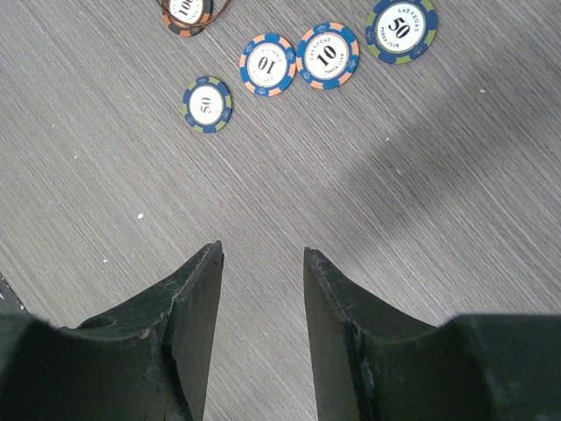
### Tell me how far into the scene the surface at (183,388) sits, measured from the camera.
3.3 in

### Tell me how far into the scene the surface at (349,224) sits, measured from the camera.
10.3 in

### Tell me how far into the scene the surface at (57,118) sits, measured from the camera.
12.7 in

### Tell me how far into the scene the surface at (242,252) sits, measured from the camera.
11.4 in

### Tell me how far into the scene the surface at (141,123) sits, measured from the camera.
11.7 in

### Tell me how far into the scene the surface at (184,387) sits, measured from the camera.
3.3 in

